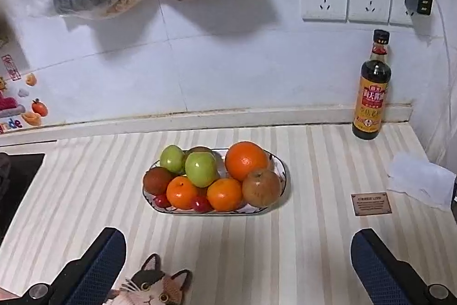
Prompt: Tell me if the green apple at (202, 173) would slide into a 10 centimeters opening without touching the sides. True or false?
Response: true

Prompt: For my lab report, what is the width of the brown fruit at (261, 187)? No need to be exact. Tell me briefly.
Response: The real width of the brown fruit at (261, 187) is roughly 6 centimeters.

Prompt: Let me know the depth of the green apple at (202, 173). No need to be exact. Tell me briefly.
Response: The camera sees the green apple at (202, 173) at a depth of 47 centimeters.

